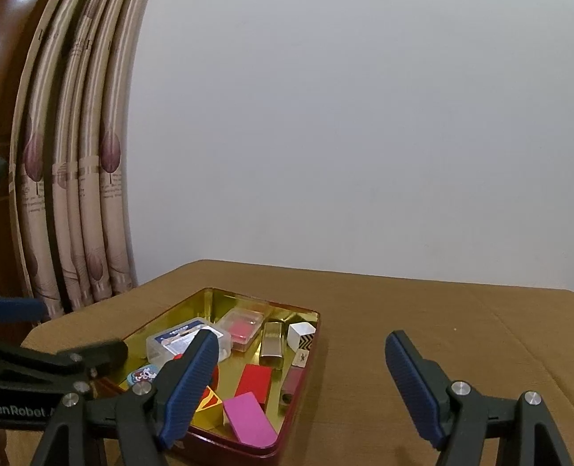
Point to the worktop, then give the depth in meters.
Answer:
[417,319], 0.423 meters

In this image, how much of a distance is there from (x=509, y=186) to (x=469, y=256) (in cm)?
21.3

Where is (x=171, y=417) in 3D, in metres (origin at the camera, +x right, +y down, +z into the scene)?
(-0.036, 0.054, 0.064)

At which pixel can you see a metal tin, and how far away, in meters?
(266, 462), 0.134 meters

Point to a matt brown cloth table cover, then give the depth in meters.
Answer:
(461, 350), 0.317 meters

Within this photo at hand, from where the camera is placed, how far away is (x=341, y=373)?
292 mm

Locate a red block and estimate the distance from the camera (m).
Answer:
(253, 381), 0.250 m

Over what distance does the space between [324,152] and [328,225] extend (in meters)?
0.18

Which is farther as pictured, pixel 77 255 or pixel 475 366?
pixel 77 255

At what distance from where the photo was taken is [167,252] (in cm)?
81.8

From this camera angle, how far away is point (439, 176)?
0.56 metres

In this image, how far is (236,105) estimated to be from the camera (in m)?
0.67

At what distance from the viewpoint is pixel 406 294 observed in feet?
1.75

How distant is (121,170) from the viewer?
0.80 m

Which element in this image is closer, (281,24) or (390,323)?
(390,323)

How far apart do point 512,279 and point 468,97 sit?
489mm

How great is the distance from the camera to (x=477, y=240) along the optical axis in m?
0.56

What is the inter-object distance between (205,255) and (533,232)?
0.92 meters

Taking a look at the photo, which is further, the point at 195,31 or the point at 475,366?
the point at 195,31

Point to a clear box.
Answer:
(182, 341)

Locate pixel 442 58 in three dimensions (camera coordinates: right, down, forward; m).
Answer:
(0.367, -0.444, 0.499)

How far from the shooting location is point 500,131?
1.620 ft

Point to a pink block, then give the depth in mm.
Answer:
(249,420), 182 mm
